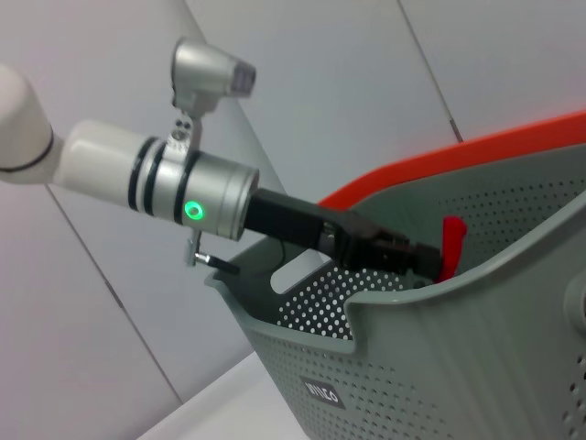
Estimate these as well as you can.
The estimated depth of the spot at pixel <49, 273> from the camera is 0.77 metres.
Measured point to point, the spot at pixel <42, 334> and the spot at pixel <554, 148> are 0.67 metres apart.
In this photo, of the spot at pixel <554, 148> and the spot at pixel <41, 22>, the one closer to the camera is the spot at pixel <554, 148>.
